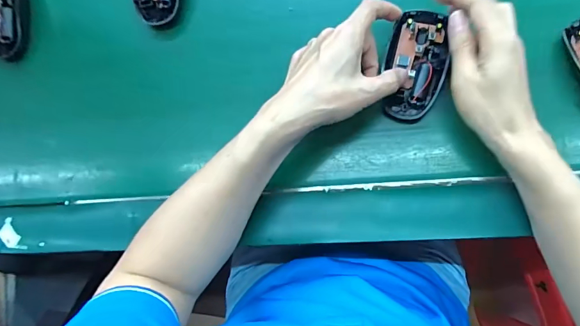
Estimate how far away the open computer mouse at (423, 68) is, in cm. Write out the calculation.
Endpoints: (430, 11), (402, 122)
Real size ≈ 11.1 cm
Size in pixels = √((430 − 402)² + (122 − 11)²) = 114 px
Focal length ≈ 370 px
Distance from the camera = focal length × real size ÷ size in pixels = 370 × 11.1 ÷ 114 = 36.0 cm
